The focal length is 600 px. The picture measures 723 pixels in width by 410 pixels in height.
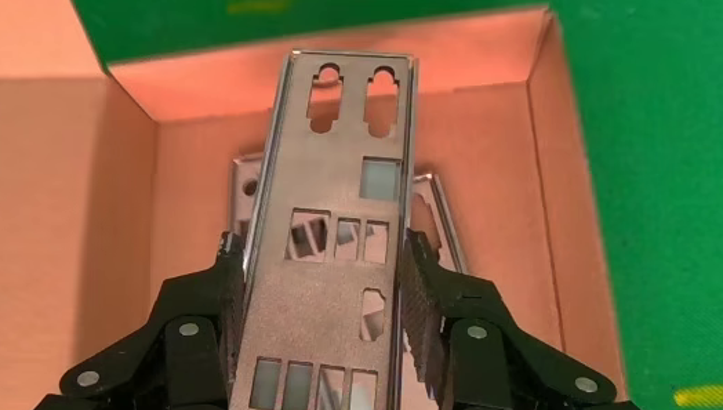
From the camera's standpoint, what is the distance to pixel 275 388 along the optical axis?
0.159 metres

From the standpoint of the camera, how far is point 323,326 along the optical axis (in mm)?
168

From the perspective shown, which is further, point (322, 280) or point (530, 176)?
point (530, 176)

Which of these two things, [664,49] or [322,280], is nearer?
[322,280]

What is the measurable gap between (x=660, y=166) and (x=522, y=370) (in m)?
0.208

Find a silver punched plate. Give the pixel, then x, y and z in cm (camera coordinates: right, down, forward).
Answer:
(330, 144), at (-1.1, -2.0, 19.9)

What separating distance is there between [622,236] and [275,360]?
18.9cm

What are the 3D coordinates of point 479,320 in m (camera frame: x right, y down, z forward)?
(0.025, 0.025, 0.128)

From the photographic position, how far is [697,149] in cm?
29.3

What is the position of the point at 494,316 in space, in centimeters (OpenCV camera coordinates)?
(2.8, 2.4, 13.2)

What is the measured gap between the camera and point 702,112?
297 millimetres

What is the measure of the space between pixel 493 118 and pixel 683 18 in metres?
0.099

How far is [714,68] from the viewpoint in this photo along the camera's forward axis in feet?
0.994

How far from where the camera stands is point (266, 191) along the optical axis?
0.622 ft

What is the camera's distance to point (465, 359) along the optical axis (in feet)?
0.376

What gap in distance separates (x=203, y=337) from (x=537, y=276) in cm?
20.6

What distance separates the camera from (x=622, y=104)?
0.994ft
